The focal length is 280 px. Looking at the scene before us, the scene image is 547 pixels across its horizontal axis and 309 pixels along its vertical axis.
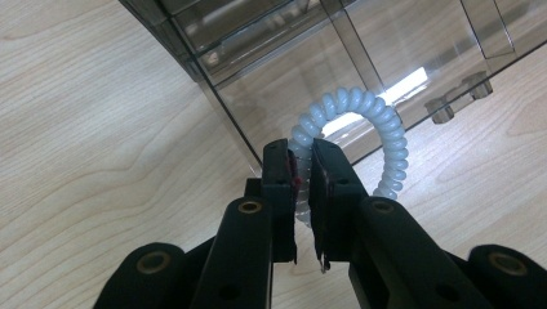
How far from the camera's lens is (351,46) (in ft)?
0.61

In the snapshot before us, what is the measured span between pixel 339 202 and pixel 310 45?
137 mm

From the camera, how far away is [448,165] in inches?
7.48

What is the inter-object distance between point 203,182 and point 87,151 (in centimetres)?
7.7

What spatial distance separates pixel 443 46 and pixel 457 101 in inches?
2.87

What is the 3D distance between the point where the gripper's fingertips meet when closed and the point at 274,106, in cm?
8.1

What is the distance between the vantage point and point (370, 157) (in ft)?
0.61

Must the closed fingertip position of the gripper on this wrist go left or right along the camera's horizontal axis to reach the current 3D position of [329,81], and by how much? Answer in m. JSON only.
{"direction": "right", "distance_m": 0.027}

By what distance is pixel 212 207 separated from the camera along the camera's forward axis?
18.3cm

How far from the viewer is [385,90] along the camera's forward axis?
0.19m

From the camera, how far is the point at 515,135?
19.2cm

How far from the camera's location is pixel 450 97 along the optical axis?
0.477 ft

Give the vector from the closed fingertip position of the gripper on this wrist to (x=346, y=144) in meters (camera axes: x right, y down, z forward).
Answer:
(0.039, -0.013, 0.074)

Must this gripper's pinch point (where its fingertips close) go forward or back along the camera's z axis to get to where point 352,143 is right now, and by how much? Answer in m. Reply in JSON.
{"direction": "forward", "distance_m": 0.074}

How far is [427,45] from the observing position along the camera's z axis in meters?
0.19

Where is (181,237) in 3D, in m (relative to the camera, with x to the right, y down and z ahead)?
(-0.059, 0.055, 0.182)

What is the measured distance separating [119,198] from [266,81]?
0.401 ft

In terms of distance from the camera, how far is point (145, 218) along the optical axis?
181 millimetres

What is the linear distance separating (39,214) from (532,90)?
0.34m

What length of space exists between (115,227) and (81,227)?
0.02 metres

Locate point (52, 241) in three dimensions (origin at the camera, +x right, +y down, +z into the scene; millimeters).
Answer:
(-142, 57, 179)

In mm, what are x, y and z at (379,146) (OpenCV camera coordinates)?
(72, -5, 187)
